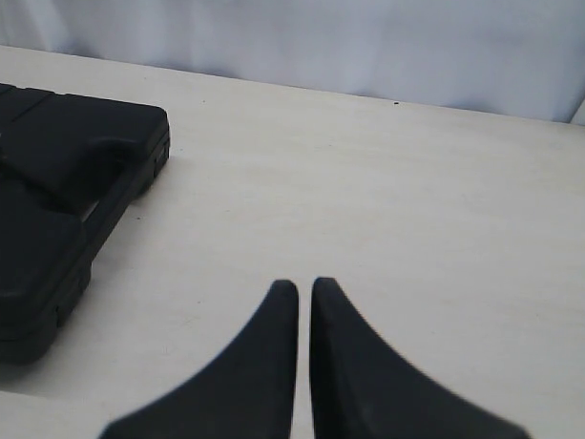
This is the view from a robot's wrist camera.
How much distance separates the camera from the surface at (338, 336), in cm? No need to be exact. About 9 cm
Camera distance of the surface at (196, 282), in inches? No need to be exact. About 14 in
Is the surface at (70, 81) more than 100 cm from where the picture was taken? Nope
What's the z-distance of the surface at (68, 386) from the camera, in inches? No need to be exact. About 11 in
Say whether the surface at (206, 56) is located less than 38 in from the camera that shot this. Yep
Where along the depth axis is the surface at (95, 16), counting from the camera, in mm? About 623 mm
